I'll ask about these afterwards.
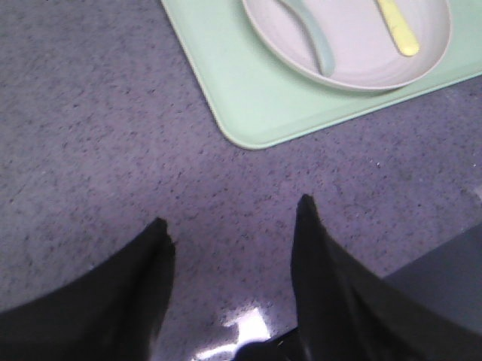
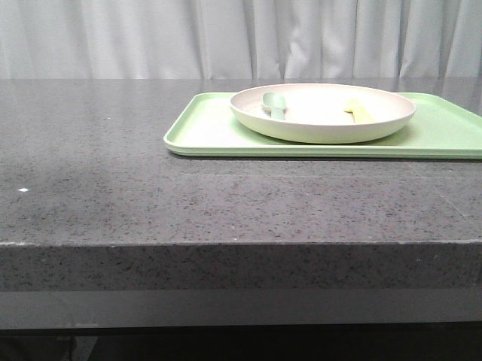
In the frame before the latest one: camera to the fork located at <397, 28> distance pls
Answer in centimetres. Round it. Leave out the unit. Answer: 39
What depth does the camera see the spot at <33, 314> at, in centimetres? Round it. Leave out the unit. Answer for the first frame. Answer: 7
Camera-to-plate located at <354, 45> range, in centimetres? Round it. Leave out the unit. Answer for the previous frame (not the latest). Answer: 39
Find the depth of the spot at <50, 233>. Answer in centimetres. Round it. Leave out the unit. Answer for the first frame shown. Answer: 28
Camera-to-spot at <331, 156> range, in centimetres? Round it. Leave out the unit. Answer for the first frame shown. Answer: 34
